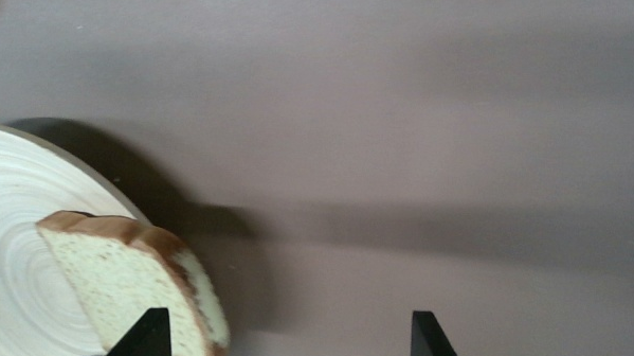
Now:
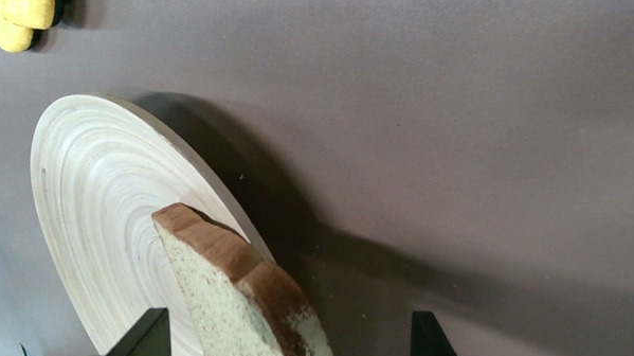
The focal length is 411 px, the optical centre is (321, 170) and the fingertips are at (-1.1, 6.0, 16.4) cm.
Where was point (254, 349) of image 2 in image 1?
[150, 293]
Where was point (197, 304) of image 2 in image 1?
[92, 289]
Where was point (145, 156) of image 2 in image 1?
[21, 173]
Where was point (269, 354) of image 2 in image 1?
[163, 290]
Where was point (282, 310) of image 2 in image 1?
[169, 253]
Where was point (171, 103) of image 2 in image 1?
[42, 125]
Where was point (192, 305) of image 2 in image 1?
[85, 296]
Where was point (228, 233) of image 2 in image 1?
[115, 218]
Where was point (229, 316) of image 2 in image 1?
[125, 278]
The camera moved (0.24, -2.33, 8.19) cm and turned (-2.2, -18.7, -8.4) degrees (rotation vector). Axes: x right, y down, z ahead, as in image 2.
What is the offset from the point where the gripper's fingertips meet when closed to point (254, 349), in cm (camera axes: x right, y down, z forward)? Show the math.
Match in image 1: (150, 293)
Lens distortion: small
Corrected for the turn = (150, 293) rotated by (2.2, 18.7, 8.4) degrees = (280, 252)
Parallax in y = 252 − 349 = -97 px
Pixels from centre = 252 − 170 = 82 px
Depth = (focal length × move down − pixels from centre × move ahead) / parallax = (411 × (-2.33) − 82 × 8.19) / (-97) = (-957.63 − 671.58) / (-97) = -1629.21 / (-97) = 16.8 cm
Right of the camera = (x − centre x) × depth / focal length = (254 − 321) × 16.8 / 411 = -2.7 cm
Down from the camera = (y − centre y) × depth / focal length = (349 − 170) × 16.8 / 411 = 7.3 cm
From the fingertips = (right, down, depth) − fingertips = (-2.7, 7.3, 16.8) − (-1.1, 6.0, 16.4) = (-1.6, 1.3, 0.4) cm
Would the fingertips close on that exact spot? maybe
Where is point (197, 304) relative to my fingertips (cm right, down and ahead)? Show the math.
Match in image 1: (92, 289)
Lens distortion: small
Corrected for the turn = (92, 289) rotated by (2.2, 18.7, 8.4) degrees = (235, 238)
Parallax in y = 238 − 304 = -66 px
Pixels from centre = 238 − 170 = 68 px
Depth = (focal length × move down − pixels from centre × move ahead) / parallax = (411 × (-2.33) − 68 × 8.19) / (-66) = (-957.63 − 556.92) / (-66) = -1514.55 / (-66) = 22.9 cm
Right of the camera = (x − centre x) × depth / focal length = (197 − 321) × 22.9 / 411 = -6.9 cm
Down from the camera = (y − centre y) × depth / focal length = (304 − 170) × 22.9 / 411 = 7.5 cm
From the fingertips = (right, down, depth) − fingertips = (-6.9, 7.5, 22.9) − (-1.1, 6.0, 16.4) = (-5.8, 1.5, 6.5) cm
Would the fingertips close on that exact spot? no
